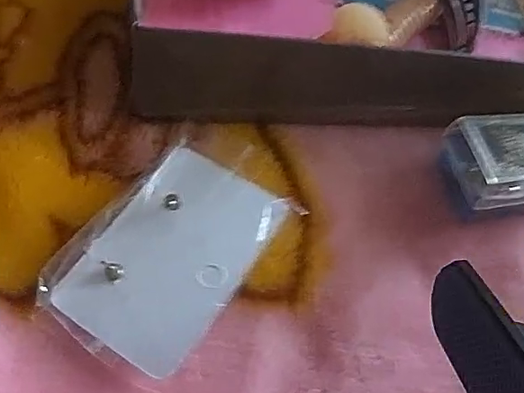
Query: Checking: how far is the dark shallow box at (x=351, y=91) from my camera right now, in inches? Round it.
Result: Relative to the camera, the dark shallow box at (x=351, y=91) sits at a depth of 7 in.
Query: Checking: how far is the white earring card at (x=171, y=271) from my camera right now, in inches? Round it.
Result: Relative to the camera, the white earring card at (x=171, y=271) sits at a depth of 6 in.
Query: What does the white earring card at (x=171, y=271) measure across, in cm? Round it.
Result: The width across the white earring card at (x=171, y=271) works out to 4 cm.
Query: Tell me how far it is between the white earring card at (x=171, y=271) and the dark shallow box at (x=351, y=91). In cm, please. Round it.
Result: In the real scene, the white earring card at (x=171, y=271) and the dark shallow box at (x=351, y=91) are separated by 9 cm, point to point.
